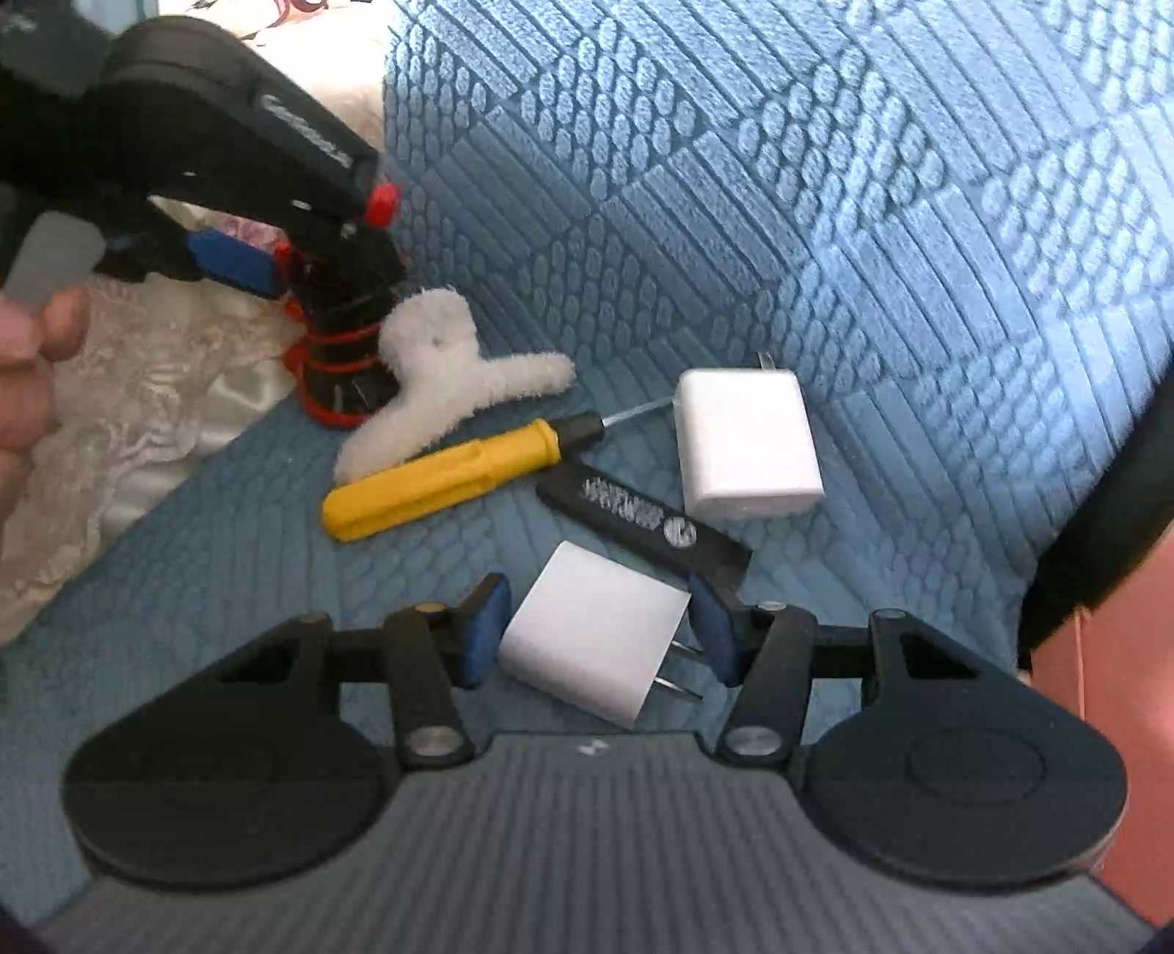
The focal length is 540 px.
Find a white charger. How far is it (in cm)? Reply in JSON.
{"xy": [743, 432], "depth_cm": 19.7}
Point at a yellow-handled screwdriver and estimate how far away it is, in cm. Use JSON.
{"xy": [417, 488], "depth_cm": 18.9}
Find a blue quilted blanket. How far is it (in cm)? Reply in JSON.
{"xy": [927, 203], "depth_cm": 14.4}
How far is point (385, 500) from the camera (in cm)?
18.5
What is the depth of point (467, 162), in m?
0.214
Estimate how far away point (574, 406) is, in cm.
24.3
